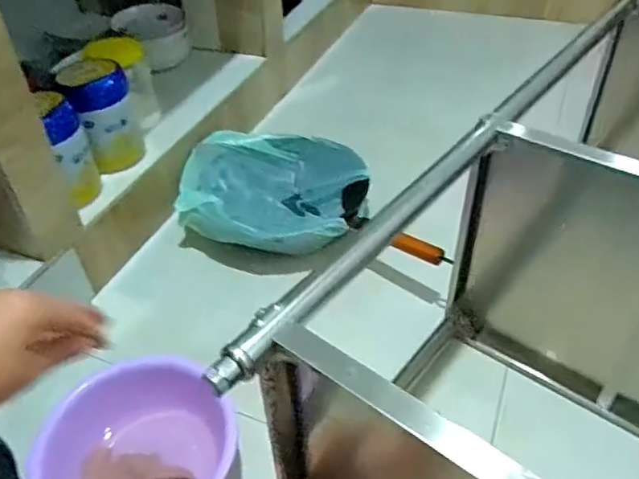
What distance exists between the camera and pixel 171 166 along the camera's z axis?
47.87 inches

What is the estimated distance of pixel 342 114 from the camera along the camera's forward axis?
1813 mm

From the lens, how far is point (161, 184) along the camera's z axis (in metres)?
1.20

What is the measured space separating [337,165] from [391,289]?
392mm

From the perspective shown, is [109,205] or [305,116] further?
[305,116]

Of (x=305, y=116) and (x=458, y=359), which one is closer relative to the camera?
(x=458, y=359)

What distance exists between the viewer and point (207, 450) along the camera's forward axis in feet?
2.96

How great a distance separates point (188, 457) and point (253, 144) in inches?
27.08

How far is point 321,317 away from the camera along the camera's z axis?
1012 mm

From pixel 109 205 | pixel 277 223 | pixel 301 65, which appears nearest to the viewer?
pixel 109 205

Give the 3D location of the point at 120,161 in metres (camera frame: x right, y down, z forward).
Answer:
(-0.429, -0.170, 1.209)

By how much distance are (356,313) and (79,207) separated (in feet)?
1.74

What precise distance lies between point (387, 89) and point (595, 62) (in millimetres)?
815

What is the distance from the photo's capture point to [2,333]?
0.30 m

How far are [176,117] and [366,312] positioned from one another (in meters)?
0.62

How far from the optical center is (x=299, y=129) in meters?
1.73

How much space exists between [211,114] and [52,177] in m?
0.46

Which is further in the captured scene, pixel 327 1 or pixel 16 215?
pixel 327 1

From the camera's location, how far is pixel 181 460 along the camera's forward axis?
86.6cm

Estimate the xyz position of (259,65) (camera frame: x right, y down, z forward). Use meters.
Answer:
(-0.160, -0.462, 1.502)

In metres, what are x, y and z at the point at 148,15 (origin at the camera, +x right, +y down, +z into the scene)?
(-0.446, -0.584, 1.460)

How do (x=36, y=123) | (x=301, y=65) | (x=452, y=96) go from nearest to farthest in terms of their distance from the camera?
(x=36, y=123) → (x=301, y=65) → (x=452, y=96)

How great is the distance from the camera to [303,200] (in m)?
1.27
